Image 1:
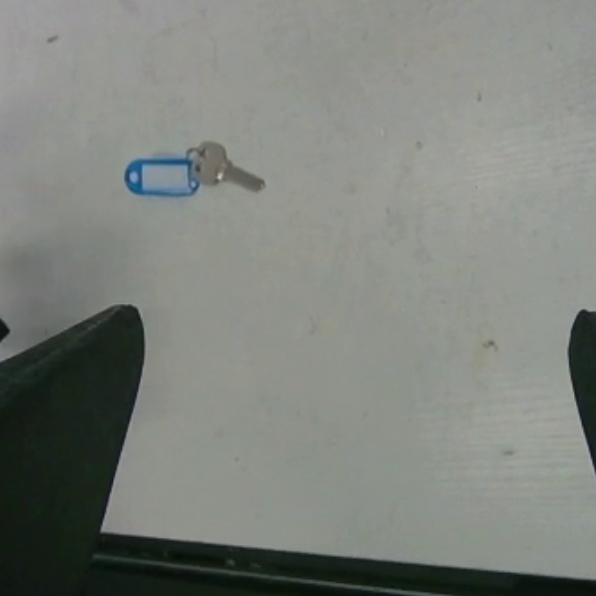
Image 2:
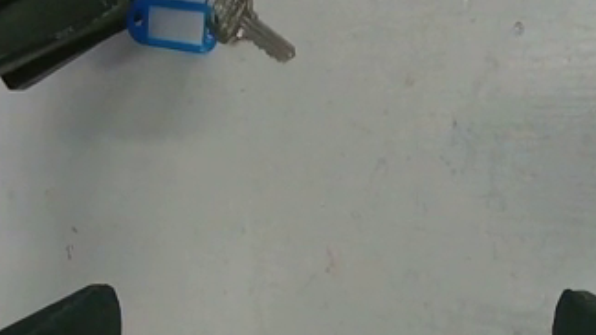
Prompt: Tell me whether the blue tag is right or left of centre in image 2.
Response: left

